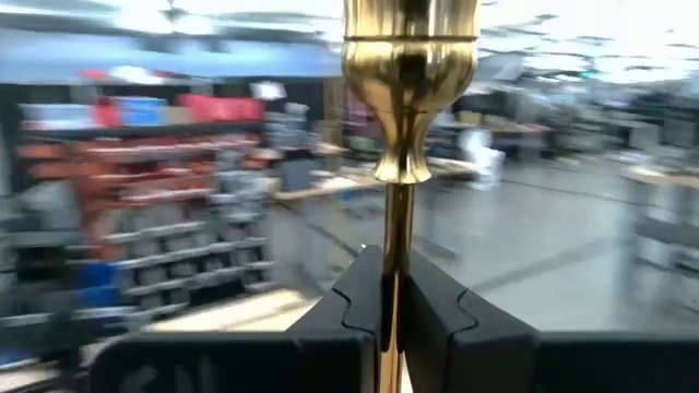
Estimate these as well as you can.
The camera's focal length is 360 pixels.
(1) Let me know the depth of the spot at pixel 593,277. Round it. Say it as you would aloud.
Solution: two hundred fifty-four centimetres
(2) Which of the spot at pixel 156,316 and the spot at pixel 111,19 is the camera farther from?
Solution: the spot at pixel 111,19
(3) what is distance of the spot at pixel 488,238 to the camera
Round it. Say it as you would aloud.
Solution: three hundred thirty-five centimetres
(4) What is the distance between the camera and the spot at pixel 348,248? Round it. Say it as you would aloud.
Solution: three hundred thirty centimetres
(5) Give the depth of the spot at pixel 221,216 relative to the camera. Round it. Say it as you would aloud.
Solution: two hundred fourteen centimetres
